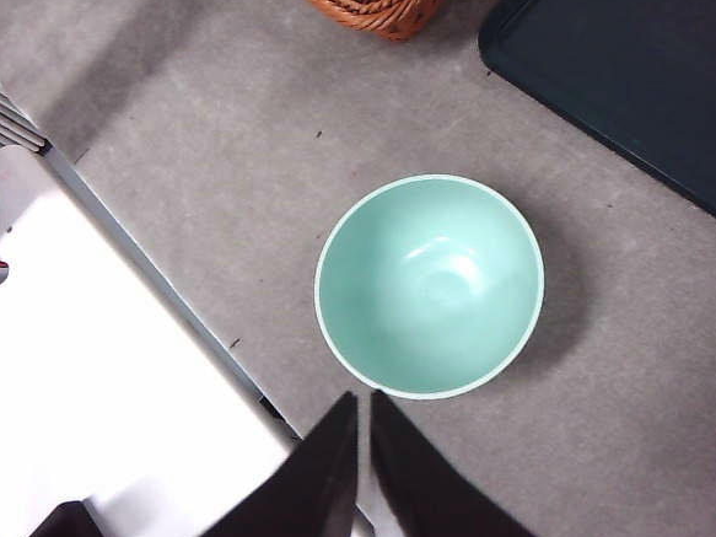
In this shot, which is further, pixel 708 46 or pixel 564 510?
pixel 708 46

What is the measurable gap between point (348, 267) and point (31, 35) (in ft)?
1.39

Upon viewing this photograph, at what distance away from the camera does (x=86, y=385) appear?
0.40 m

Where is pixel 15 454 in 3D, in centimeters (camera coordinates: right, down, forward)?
(-24.6, 13.4, 39.9)

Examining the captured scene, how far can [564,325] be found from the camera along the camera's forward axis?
0.31m

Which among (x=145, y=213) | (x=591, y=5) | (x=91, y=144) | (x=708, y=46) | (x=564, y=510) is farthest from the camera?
(x=91, y=144)

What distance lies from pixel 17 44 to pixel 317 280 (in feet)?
1.41

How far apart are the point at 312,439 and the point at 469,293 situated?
243mm

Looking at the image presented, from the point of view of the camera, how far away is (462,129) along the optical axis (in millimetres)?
364

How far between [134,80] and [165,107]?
0.150 ft

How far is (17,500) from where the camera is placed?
388 mm

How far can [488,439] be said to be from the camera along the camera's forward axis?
309 mm

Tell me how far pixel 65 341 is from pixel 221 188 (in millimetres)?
161

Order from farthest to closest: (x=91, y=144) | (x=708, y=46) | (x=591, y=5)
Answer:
(x=91, y=144)
(x=591, y=5)
(x=708, y=46)

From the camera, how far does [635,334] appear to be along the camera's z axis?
11.78 inches

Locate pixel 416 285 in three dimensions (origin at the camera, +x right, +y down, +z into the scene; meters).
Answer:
(0.036, 0.011, 0.340)

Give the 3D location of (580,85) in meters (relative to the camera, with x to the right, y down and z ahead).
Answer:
(0.136, -0.112, 0.342)

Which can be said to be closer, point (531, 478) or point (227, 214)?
point (531, 478)

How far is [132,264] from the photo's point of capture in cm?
41.4

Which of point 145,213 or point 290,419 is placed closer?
point 290,419

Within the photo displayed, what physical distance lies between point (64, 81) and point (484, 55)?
36.6cm

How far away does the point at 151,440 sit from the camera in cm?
36.7

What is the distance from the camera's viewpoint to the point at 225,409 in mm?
357
